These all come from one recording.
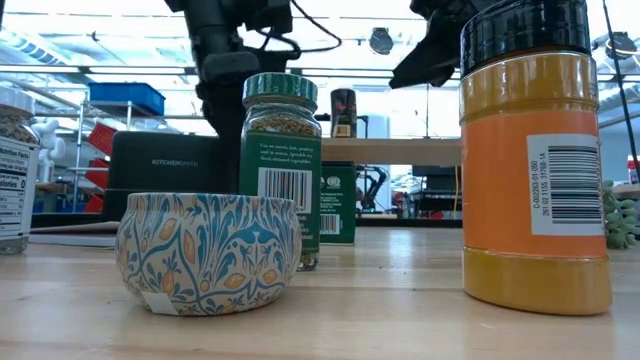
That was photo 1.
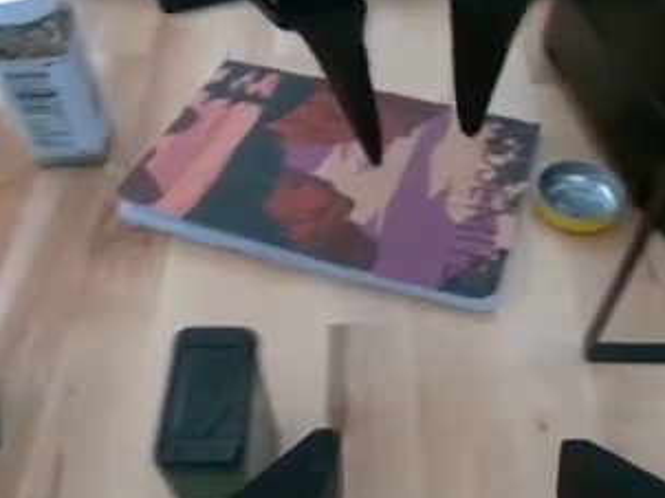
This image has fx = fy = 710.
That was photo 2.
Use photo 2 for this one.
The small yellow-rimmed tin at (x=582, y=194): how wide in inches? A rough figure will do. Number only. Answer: 2
